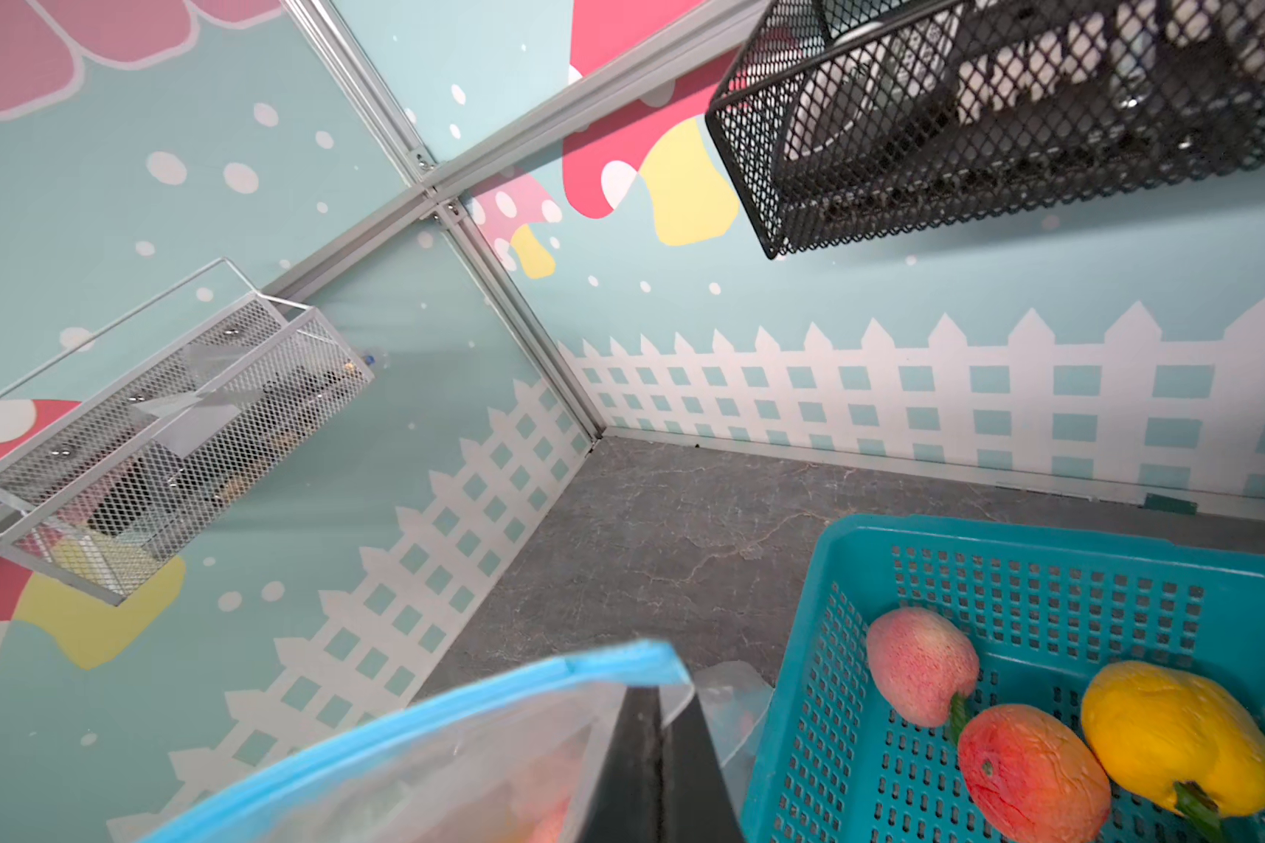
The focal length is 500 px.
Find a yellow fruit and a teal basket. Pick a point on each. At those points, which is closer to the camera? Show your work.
Yellow fruit: pixel (1181, 736), depth ≈ 26.4 cm
Teal basket: pixel (1034, 537), depth ≈ 32.8 cm
Comparison: 26.4 < 32.8
Closer: yellow fruit
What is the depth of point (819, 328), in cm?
51.5
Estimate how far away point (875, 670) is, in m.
0.374
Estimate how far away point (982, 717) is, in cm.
31.3
